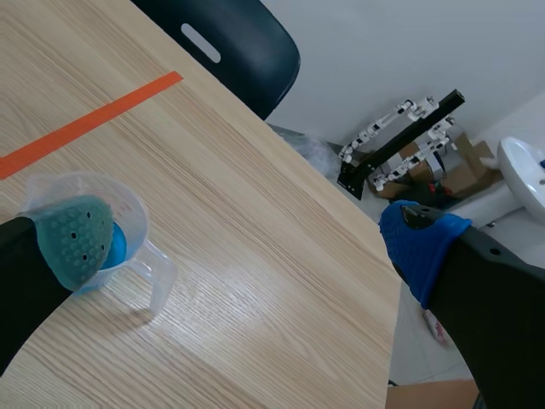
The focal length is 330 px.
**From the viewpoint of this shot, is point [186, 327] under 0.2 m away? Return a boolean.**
False

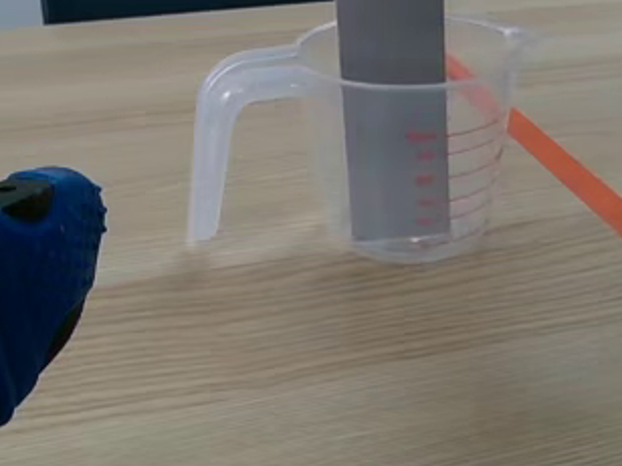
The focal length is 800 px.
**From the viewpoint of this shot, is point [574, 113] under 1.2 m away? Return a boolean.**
True

